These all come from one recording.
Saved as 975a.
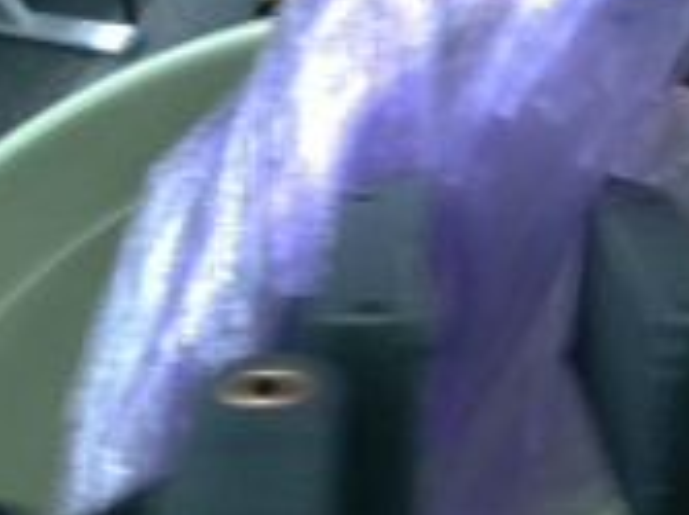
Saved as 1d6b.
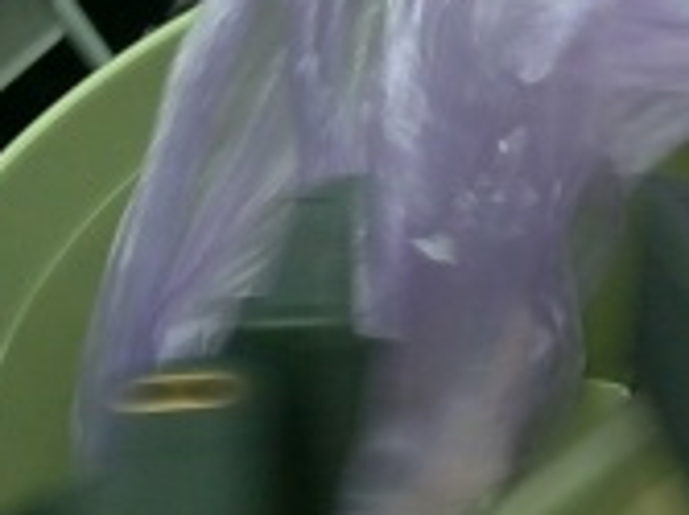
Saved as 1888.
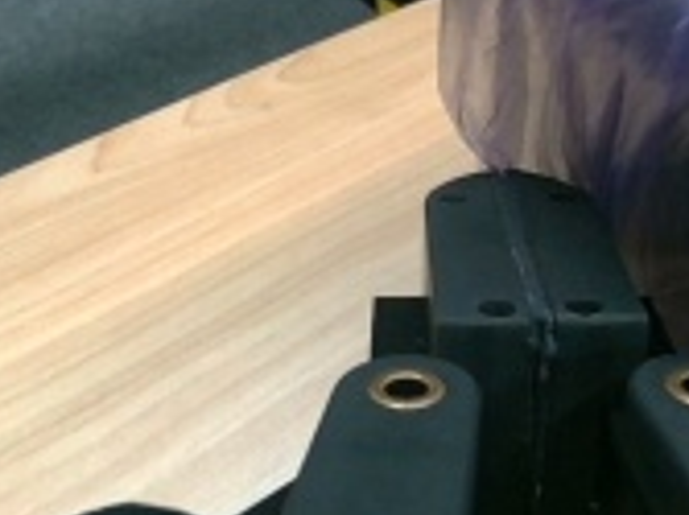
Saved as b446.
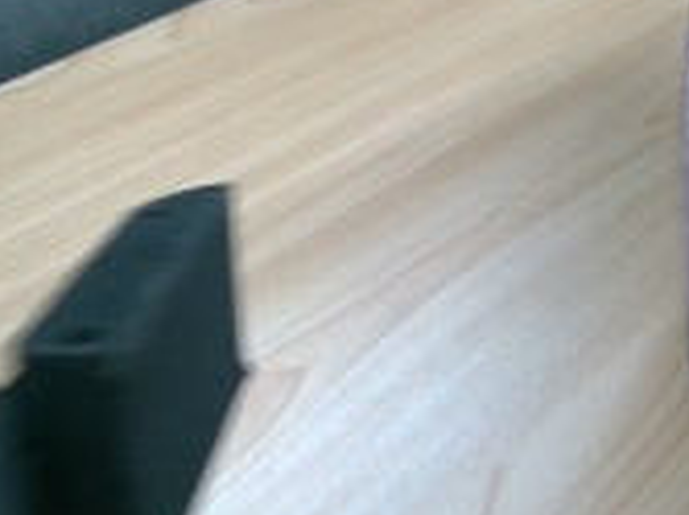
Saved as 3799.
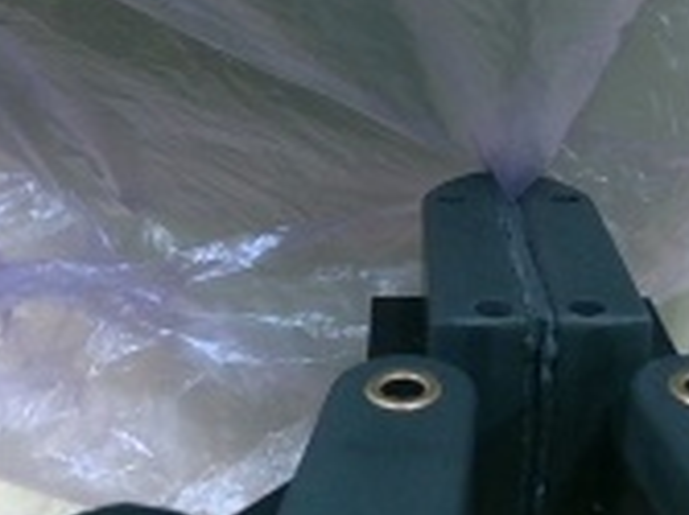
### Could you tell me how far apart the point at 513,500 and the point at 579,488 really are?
0.7 centimetres

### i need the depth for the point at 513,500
8.8 centimetres

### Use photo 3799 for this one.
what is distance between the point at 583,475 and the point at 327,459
3.1 centimetres

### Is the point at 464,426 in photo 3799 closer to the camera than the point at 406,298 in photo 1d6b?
yes

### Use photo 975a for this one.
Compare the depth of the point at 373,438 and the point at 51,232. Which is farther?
the point at 51,232

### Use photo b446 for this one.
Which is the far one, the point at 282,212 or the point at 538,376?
the point at 282,212

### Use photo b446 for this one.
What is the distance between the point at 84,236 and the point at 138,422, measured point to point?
23.4 centimetres

